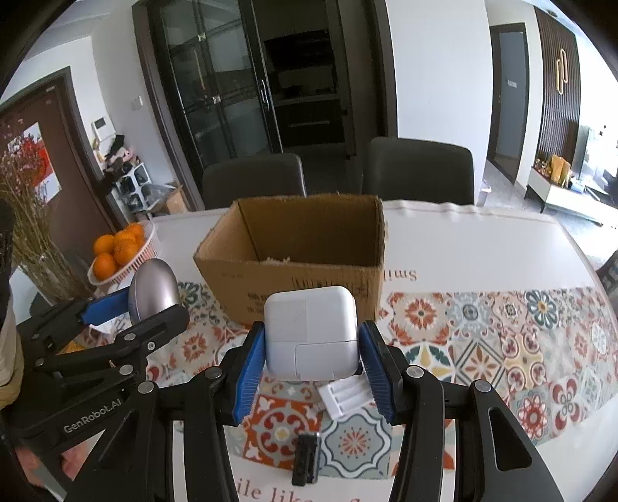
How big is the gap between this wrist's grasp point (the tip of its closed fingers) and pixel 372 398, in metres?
0.20

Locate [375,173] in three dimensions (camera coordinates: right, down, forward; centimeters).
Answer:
(20.4, -30.1, 71.6)

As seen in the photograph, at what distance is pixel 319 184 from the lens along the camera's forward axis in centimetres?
220.6

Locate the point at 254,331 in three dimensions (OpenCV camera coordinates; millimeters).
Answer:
(-27, 30, 106)

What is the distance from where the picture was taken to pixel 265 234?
0.41 meters

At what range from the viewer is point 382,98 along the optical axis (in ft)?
3.58

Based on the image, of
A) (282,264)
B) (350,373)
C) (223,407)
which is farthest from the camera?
(282,264)

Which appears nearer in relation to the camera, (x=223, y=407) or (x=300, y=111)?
(x=223, y=407)

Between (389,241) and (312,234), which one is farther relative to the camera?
(389,241)

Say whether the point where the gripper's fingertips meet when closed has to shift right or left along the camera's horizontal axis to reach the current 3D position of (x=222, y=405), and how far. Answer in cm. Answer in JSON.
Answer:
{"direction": "left", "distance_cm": 3.1}

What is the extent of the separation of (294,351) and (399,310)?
0.974ft

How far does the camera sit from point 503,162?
2388 millimetres

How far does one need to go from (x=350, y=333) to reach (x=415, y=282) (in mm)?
333

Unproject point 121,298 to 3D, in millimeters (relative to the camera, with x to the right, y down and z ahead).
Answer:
(-146, 25, 137)

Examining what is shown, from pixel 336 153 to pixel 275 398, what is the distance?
2.95 m

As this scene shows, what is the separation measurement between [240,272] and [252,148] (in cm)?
147.3

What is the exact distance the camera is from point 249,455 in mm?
229

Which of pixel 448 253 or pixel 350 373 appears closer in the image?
pixel 350 373

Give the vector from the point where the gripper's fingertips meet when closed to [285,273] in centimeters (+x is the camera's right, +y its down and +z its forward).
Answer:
(-3.0, -2.8, 12.2)

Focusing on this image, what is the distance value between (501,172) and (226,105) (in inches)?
127.51

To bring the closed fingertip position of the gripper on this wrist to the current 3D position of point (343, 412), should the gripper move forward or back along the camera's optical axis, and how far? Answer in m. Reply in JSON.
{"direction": "forward", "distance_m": 0.125}

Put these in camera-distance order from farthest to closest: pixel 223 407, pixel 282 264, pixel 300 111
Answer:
pixel 300 111
pixel 282 264
pixel 223 407

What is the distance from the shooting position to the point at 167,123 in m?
1.24

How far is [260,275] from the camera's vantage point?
0.26 meters

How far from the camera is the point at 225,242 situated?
0.35m

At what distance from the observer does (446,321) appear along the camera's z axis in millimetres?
327

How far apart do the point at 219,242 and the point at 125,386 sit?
28.9 centimetres
